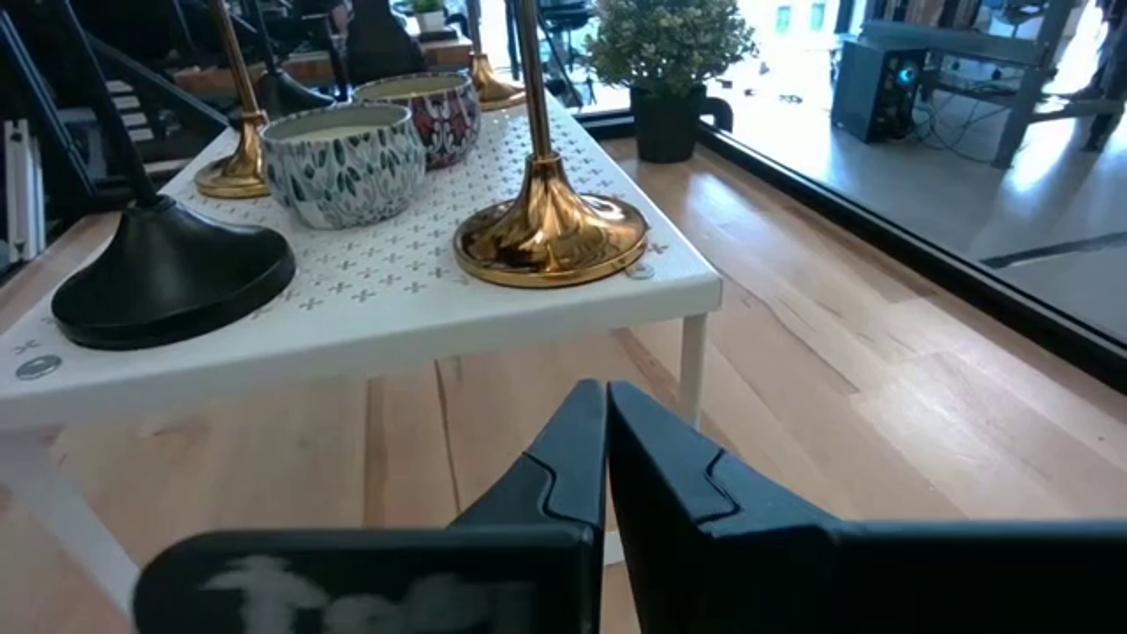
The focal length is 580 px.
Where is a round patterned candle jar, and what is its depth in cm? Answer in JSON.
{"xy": [346, 152], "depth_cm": 19.4}
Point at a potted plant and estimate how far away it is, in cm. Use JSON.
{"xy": [671, 43], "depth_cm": 55.5}
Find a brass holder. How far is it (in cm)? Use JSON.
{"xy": [553, 238], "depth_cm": 17.5}
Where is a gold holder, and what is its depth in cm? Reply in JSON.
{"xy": [229, 178], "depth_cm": 25.9}
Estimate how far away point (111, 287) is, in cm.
15.9
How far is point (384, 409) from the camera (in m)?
0.338
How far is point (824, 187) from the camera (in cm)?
54.3
